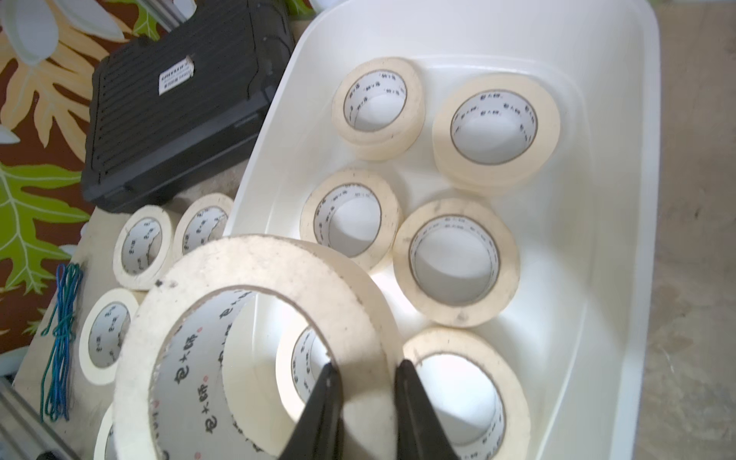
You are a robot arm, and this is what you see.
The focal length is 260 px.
To wedge a folded napkin into the gap between the removed art tape roll @ (x=142, y=256) and the cream masking-tape roll @ (x=379, y=96), which side of the removed art tape roll @ (x=142, y=256) should it go against, from the camera's view: left or right? right
To give the cream masking-tape roll @ (x=379, y=96) more sideways clearance from the removed art tape roll @ (x=142, y=256), which way should the cream masking-tape roll @ (x=379, y=96) be slid in the image, left or right? right
Is the horizontal gap from the smooth white plastic tub @ (x=604, y=63) to the right edge bigger than half the image width? no
